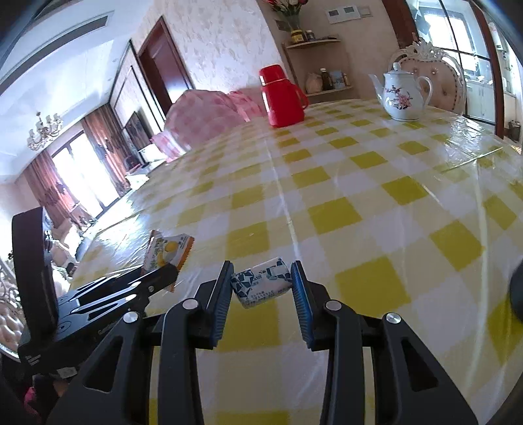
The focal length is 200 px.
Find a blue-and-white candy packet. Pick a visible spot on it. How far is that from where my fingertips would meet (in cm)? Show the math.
Where the fingertips would meet: pixel (264, 272), depth ≈ 12.9 cm
Blue-and-white candy packet: pixel (261, 280), depth ≈ 10.8 cm
Forward = object depth − fingertip depth = 10.8 − 12.9 = -2.1 cm
Right of the fingertips ≈ -0.2 cm
Down from the fingertips ≈ -0.1 cm
Total distance = √(forward² + right² + down²) = √((-2.1)² + (-0.2)² + (-0.1)²) = 2.1 cm
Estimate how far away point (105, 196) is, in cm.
395.7
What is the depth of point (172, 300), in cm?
21.1
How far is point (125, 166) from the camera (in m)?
4.182
